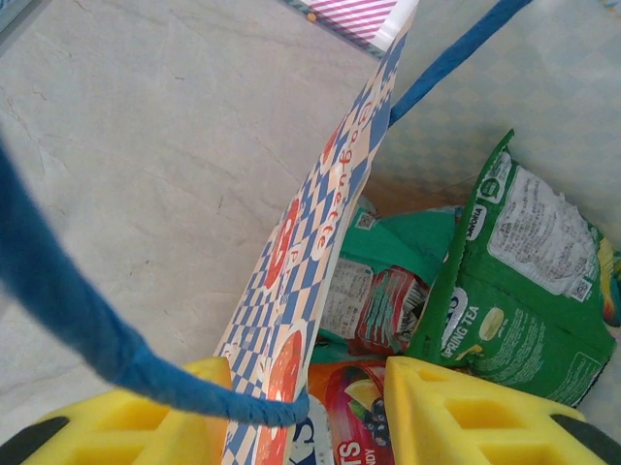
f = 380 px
Would the gripper have to move left or right to meet the green packet @ column 522, row 295?
A. left B. right
B
2.1 inches forward along the gripper axis — would that still leave it short of the green packet @ column 522, row 295?
A. No B. Yes
B
